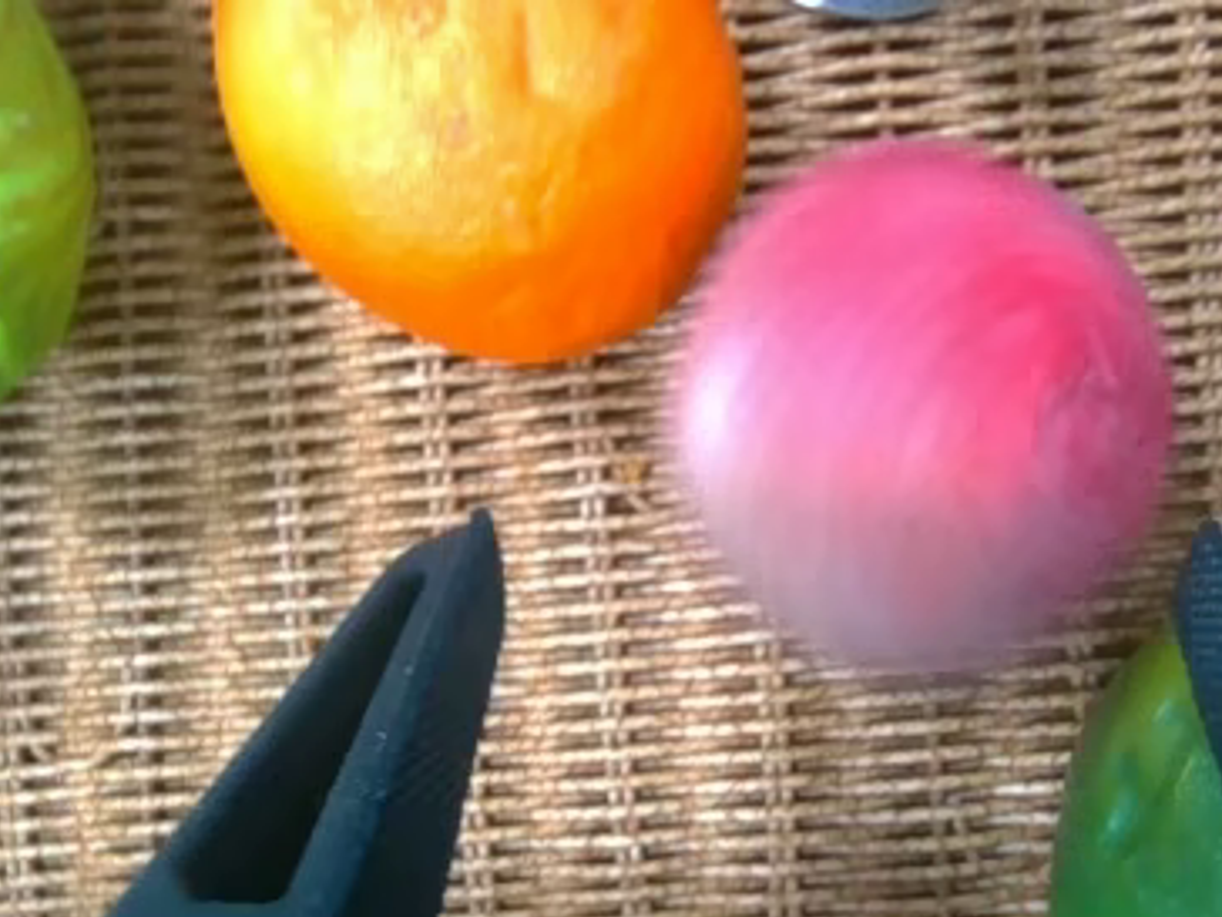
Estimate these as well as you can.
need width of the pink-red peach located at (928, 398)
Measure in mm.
68 mm
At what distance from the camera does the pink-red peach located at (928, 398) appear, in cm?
13.5 cm
